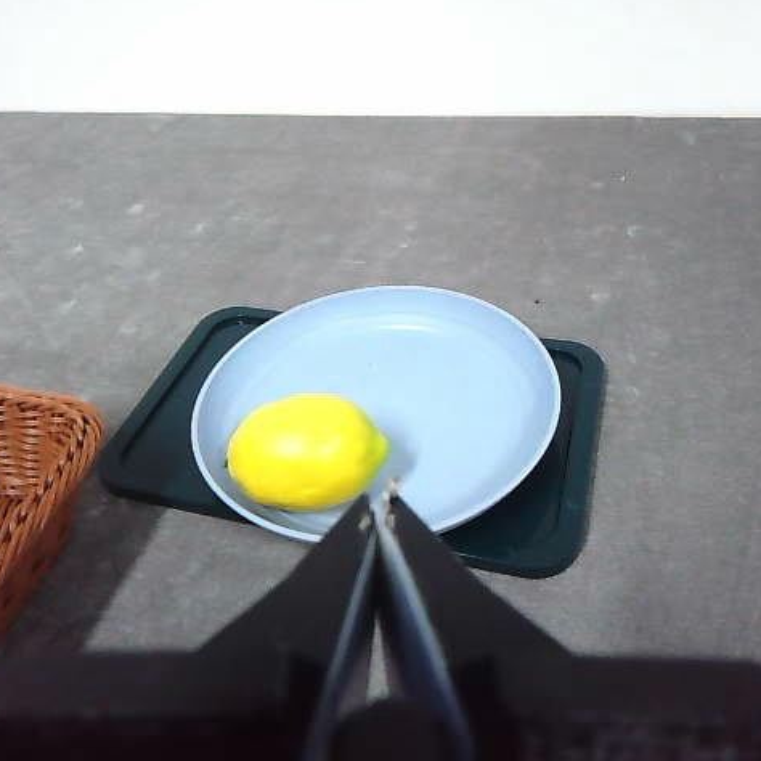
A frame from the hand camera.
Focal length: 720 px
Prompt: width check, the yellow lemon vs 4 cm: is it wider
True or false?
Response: true

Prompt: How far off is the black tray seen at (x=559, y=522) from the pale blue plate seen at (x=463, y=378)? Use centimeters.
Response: I'd say 10.8 cm.

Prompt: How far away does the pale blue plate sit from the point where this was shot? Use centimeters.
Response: About 42.1 cm.

